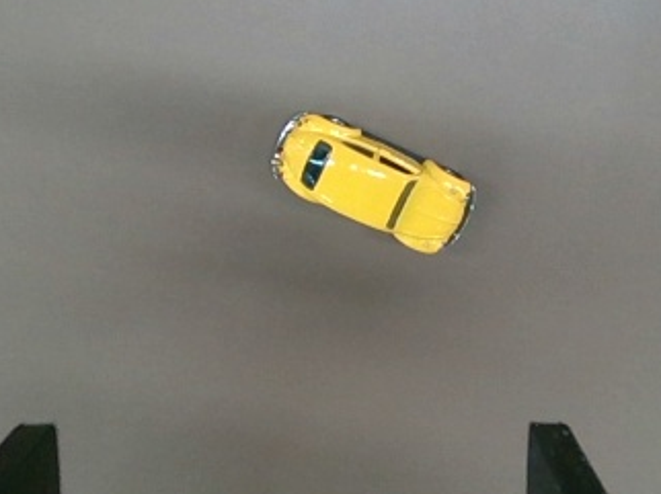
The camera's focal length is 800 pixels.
Lining up the fingers on the yellow beetle car means moving them 1.0 centimetres to the right and 2.5 centimetres up.
Along the tool axis, the yellow beetle car sits beyond the tool tip by 24.5 centimetres.
